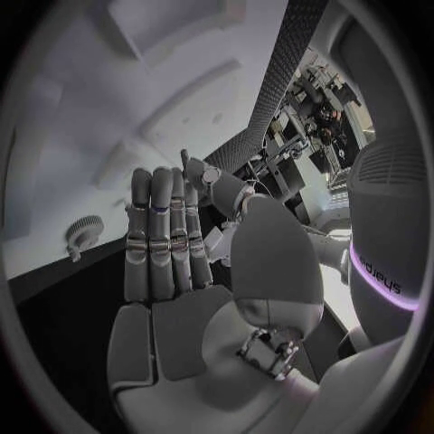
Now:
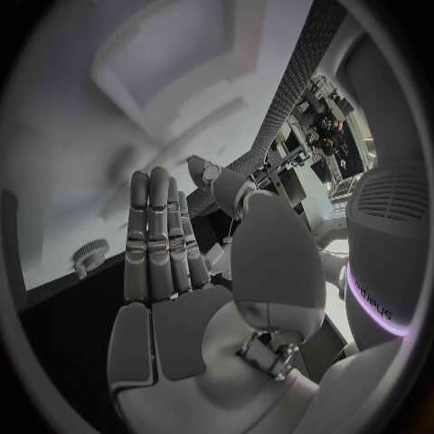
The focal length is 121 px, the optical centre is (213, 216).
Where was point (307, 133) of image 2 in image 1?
[305, 123]
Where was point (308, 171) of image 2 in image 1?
[307, 161]
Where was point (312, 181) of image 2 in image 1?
[311, 171]
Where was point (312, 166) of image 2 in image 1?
[310, 157]
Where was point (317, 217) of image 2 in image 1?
[316, 208]
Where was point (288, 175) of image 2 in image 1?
[287, 165]
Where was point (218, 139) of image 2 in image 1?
[213, 105]
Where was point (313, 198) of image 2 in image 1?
[311, 189]
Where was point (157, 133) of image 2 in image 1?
[153, 87]
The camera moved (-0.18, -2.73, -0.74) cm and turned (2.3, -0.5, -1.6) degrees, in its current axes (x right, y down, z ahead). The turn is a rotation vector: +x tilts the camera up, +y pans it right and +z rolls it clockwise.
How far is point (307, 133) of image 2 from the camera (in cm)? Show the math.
Match in image 1: (305, 123)
Lens distortion: too large to triangulate
Depth ≈ 174.5 cm
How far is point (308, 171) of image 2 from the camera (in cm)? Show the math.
Match in image 1: (307, 161)
Lens distortion: too large to triangulate
Depth ≈ 240.1 cm
